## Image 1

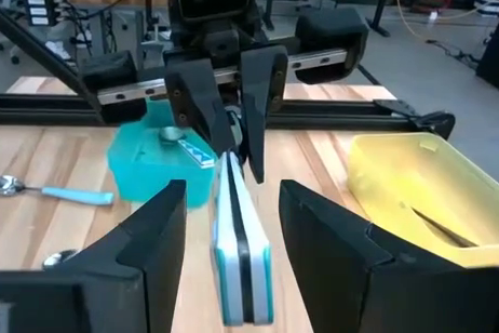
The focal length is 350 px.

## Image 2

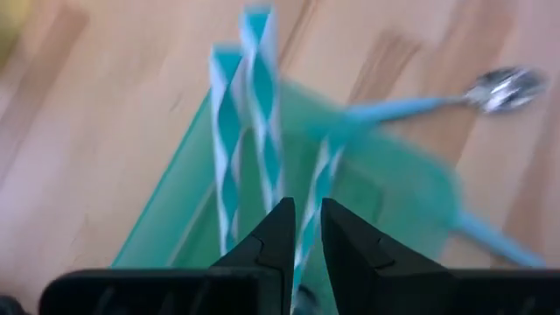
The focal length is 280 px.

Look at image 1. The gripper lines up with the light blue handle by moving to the left.
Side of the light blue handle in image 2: right.
